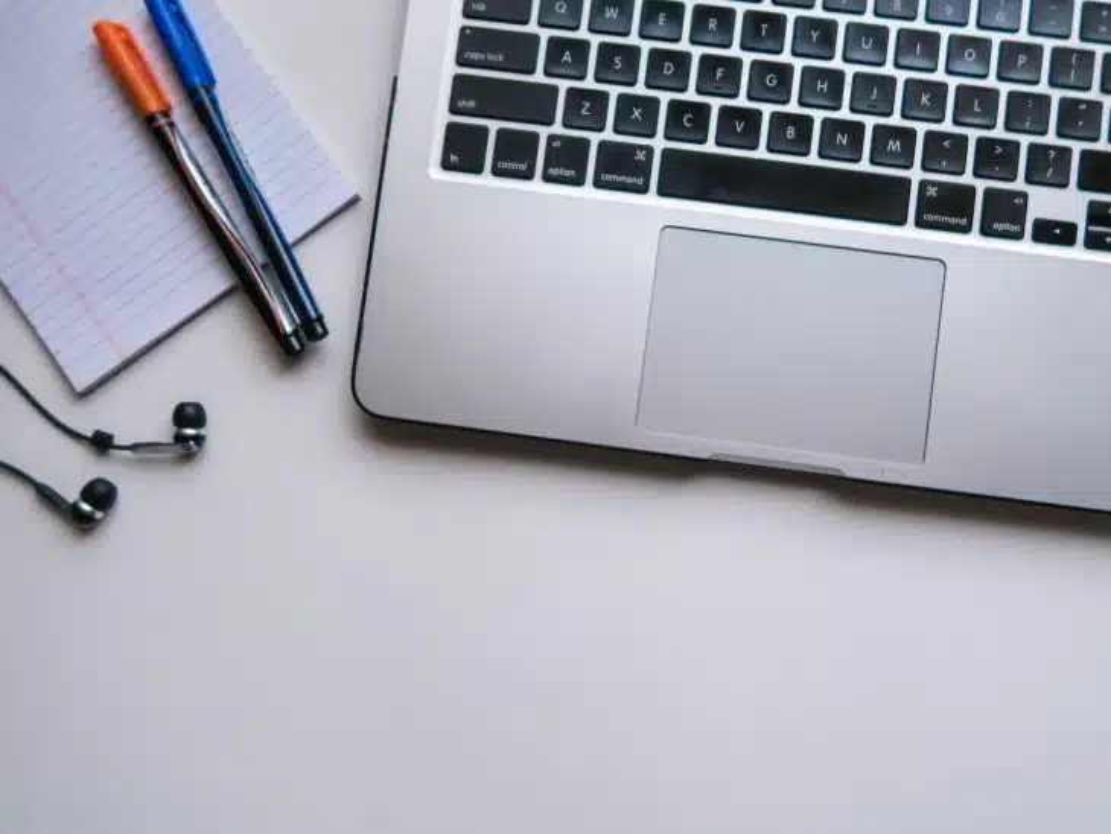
Which has the bigger maximum extent, the laptop key at pixel <783, 187> or the orange pen at pixel <197, 181>?
I think the orange pen.
How long is the earbud at pixel <181, 436> physically? Roughly is fine.
That's around 4 cm.
